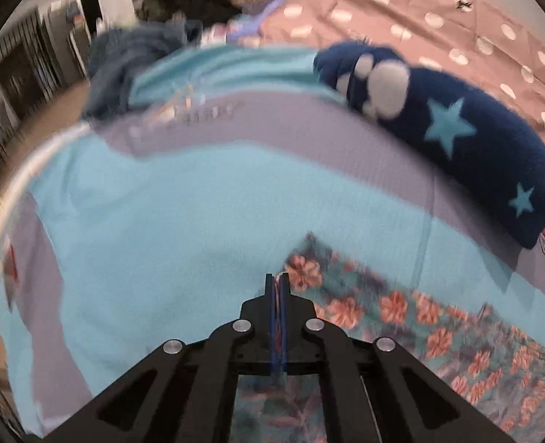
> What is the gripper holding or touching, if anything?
A dark floral cloth
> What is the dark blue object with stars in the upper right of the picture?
It looks like a pillow or folded fabric with a pattern of light blue stars.
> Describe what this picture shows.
A black gripper is at a piece of dark floral fabric on a bed with a blue and grey striped cover, with a star-patterned item and other fabrics further back.
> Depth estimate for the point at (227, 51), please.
around 18.0 inches
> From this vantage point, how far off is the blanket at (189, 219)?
around 6.5 inches
